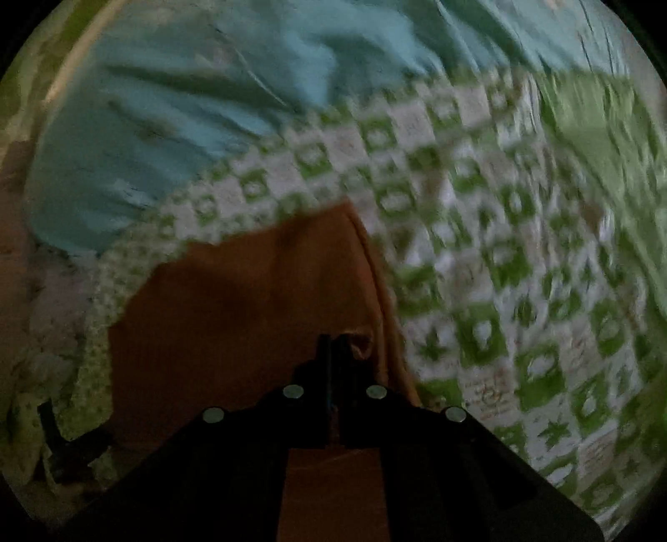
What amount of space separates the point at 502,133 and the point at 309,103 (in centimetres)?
22.1

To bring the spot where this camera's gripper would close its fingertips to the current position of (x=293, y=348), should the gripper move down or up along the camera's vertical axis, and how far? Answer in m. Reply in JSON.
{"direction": "down", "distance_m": 0.024}

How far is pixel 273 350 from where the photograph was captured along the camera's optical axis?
0.688 ft

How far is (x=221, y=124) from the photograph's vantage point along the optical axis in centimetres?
26.8

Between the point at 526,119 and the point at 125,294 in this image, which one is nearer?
the point at 526,119

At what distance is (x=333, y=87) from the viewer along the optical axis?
0.239 metres

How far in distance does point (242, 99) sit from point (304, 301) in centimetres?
24.7

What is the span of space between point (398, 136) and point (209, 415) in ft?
0.929

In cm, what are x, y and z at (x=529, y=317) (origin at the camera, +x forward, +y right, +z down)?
(14.5, 14.3, 3.1)

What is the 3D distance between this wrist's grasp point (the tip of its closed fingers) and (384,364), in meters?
0.058

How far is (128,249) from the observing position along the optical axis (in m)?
0.362

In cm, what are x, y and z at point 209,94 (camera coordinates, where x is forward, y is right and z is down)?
(22.6, -14.7, -21.6)

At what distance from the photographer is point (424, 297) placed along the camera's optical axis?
0.187 meters

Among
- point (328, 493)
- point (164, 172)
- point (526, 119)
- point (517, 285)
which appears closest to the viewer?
point (328, 493)

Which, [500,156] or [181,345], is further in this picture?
[181,345]

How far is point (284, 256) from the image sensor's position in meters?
0.236

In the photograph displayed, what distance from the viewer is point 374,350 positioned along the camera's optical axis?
17.4 cm

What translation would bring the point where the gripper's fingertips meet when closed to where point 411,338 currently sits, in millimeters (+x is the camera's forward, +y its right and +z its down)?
(51, 57, 11)

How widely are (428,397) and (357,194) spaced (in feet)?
0.643

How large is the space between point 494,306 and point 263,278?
0.201 metres

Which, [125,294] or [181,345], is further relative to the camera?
[125,294]

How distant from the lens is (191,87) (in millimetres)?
211

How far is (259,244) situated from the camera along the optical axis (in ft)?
0.821

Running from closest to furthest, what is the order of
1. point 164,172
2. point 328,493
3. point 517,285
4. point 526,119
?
1. point 328,493
2. point 517,285
3. point 526,119
4. point 164,172

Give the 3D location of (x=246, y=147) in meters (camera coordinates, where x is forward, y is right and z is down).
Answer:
(0.277, -0.105, -0.155)

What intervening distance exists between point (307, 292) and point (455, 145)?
0.697ft

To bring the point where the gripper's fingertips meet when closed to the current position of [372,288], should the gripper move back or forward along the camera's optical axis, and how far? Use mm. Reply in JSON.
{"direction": "forward", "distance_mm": 68}
